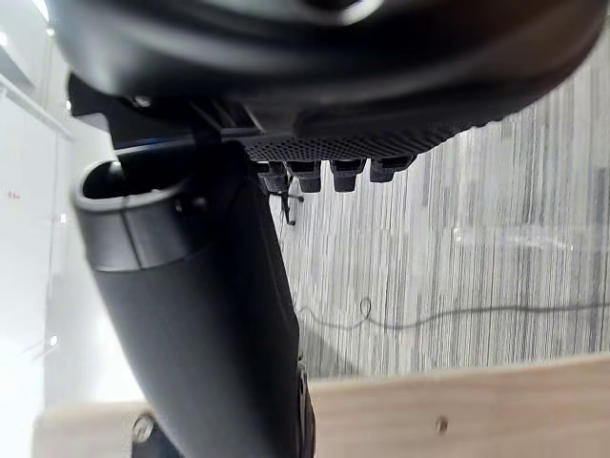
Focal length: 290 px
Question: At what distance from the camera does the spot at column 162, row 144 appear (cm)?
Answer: 5.1 centimeters.

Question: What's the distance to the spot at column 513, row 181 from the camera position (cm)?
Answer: 82.3 centimeters.

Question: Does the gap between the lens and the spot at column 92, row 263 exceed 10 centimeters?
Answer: No.

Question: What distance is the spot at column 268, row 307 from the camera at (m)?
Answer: 0.073 meters.

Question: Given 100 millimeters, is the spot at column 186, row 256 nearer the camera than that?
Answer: Yes.

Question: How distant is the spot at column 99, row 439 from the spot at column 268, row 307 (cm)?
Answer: 21.1 centimeters.

